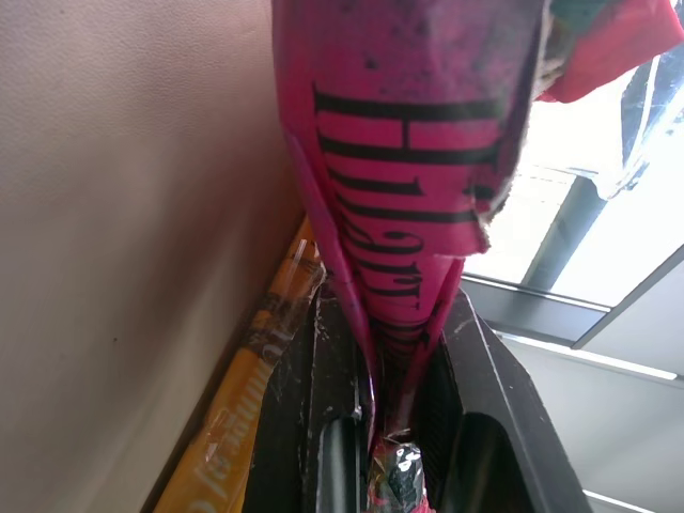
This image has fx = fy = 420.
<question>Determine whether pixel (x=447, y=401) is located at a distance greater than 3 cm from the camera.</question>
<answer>yes</answer>
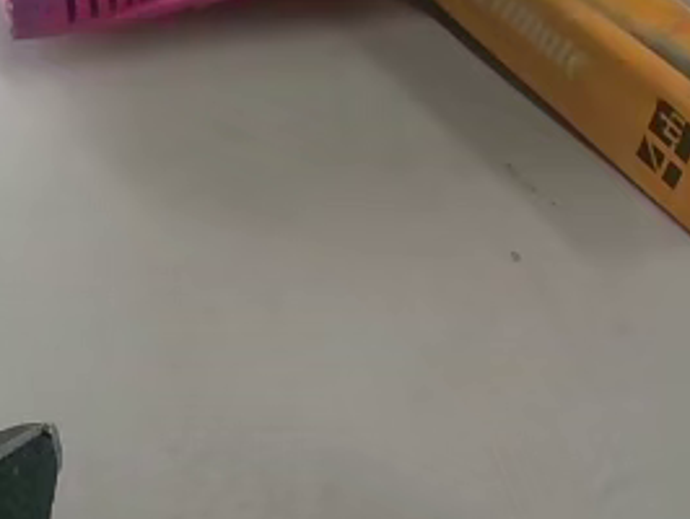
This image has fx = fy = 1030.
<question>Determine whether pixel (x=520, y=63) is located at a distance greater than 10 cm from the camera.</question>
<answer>yes</answer>
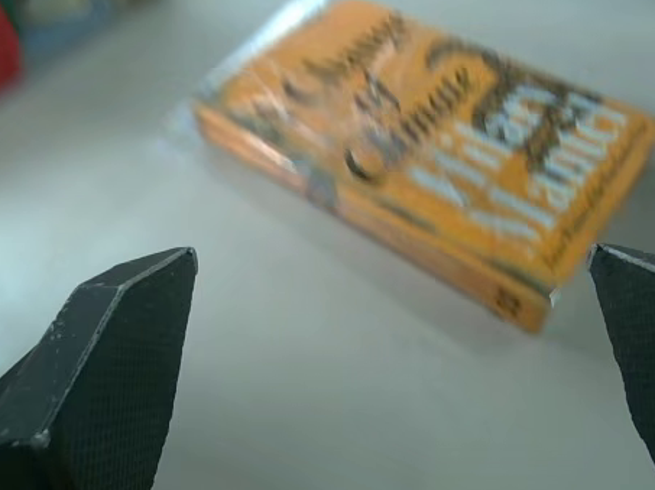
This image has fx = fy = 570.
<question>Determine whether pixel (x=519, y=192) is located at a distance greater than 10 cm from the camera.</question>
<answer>yes</answer>
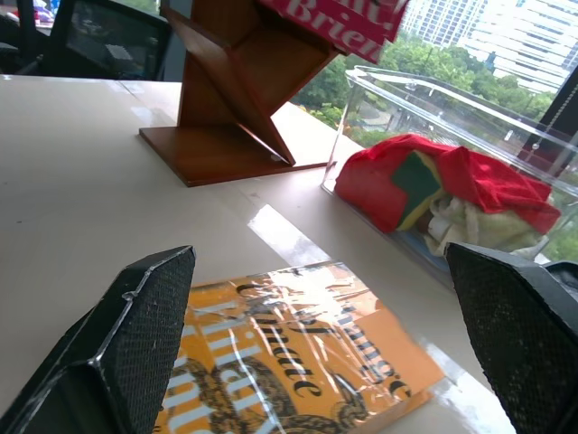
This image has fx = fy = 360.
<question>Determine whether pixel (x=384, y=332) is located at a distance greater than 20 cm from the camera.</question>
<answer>yes</answer>
